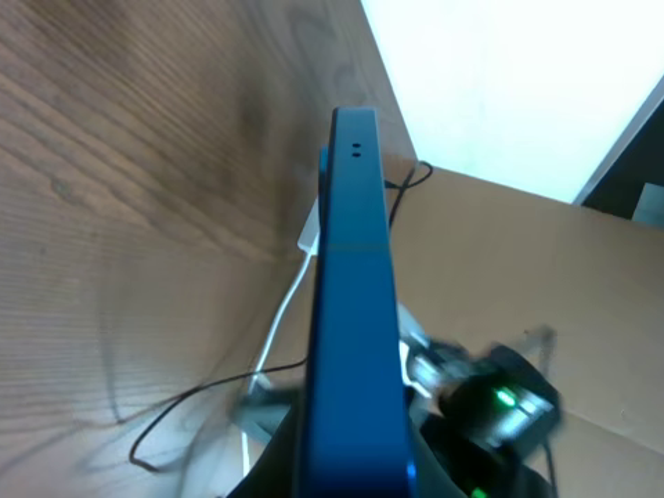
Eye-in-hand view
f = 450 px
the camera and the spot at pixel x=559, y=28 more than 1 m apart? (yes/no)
No
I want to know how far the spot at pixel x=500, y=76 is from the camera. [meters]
~0.632 m
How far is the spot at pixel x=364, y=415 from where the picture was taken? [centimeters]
~6.4 cm
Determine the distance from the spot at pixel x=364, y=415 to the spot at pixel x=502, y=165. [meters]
~0.932 m
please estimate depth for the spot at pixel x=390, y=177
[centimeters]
~93.5 cm
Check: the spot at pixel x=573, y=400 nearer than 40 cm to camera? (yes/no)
No
